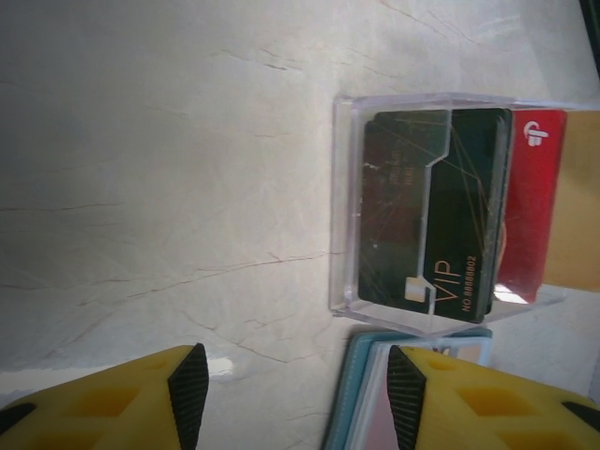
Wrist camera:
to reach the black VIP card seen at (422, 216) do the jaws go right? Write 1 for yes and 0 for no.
1
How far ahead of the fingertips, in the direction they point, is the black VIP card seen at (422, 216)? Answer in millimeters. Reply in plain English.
Looking down the gripper's axis, the fingertips are behind the black VIP card seen at (422, 216) by 75 millimeters.
